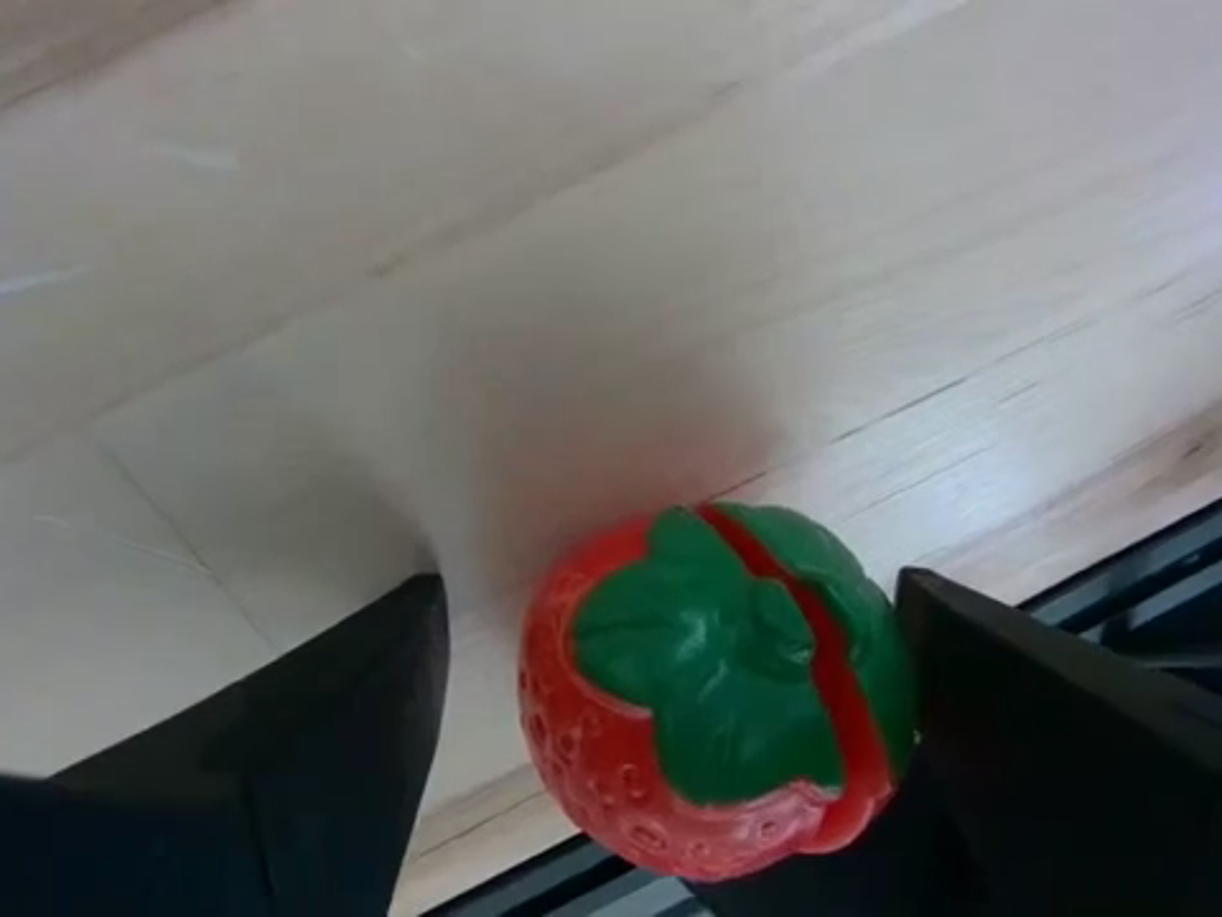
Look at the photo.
How wide is the strawberry at column 716, row 686, so I know how far to open the claw? Answer: approximately 4.3 cm
Camera distance of the strawberry at column 716, row 686? Answer: approximately 8.6 cm
